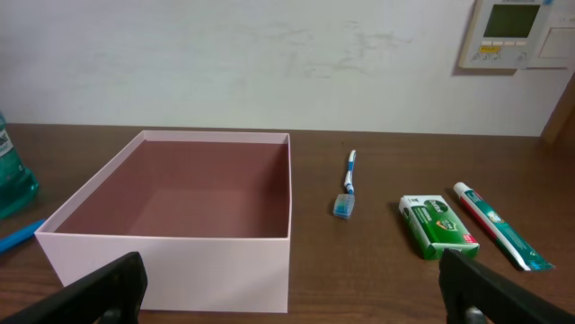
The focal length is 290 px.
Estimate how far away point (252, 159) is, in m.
0.394
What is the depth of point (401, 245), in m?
0.337
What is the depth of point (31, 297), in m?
0.269
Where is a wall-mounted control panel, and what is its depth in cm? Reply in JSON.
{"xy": [519, 32], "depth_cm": 51.7}
